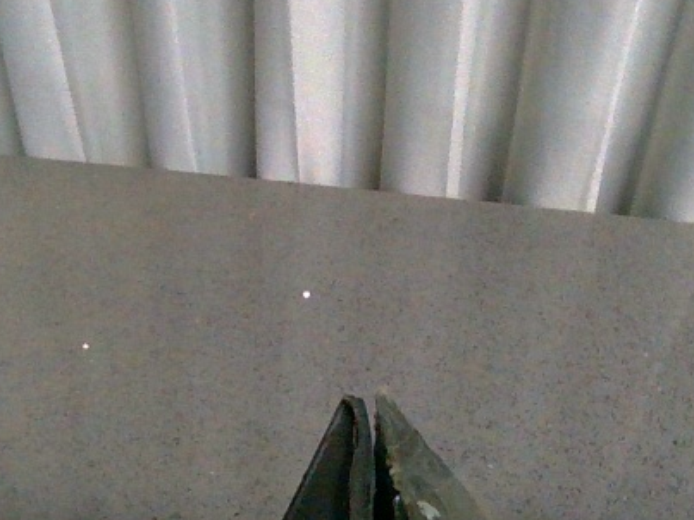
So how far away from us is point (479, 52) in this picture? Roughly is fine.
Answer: ~63 cm.
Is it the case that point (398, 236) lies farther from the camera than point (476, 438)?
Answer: Yes.
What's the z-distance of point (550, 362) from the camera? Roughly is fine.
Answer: ~49 cm.
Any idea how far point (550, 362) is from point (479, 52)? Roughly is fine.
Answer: ~30 cm.
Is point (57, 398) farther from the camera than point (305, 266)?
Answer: No.
